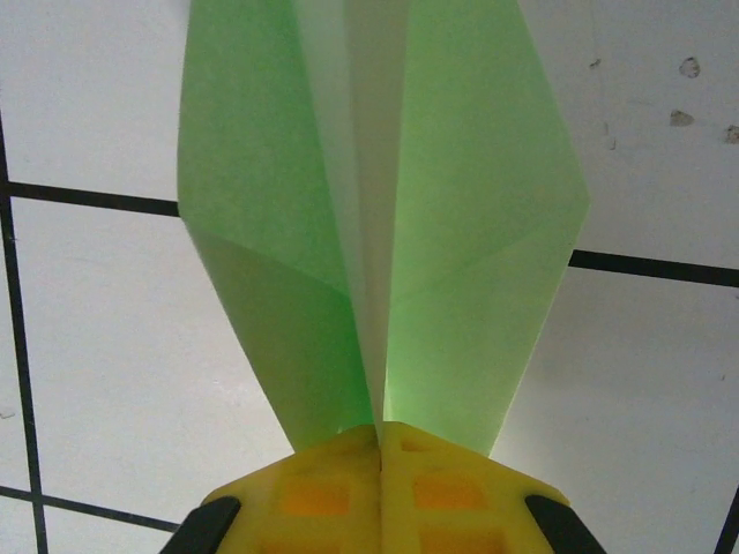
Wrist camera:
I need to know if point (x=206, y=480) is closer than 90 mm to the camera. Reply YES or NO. NO
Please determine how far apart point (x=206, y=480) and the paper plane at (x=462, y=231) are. About 108 mm, straight-line.
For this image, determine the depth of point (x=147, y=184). Maybe 115 mm.
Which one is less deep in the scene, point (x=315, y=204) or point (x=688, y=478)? Point (x=315, y=204), I think.
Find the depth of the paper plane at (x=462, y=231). 87 mm.
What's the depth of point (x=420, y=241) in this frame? 86 mm from the camera.
